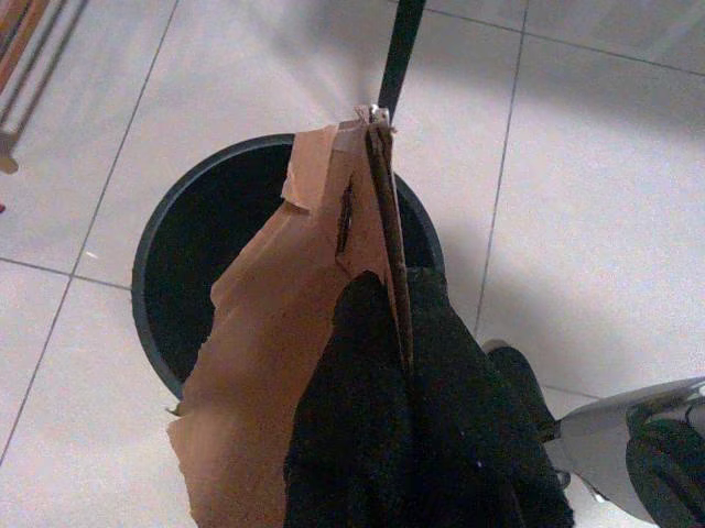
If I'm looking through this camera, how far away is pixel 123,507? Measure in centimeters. 54.0 cm or so.
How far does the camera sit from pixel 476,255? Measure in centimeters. That's 63.0 cm.
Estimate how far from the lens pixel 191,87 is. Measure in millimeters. Around 645 mm.
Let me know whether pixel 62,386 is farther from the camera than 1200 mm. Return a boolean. false
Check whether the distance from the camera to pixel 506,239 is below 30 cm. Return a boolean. false
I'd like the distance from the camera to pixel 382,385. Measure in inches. The camera is 2.4 in from pixel 382,385.
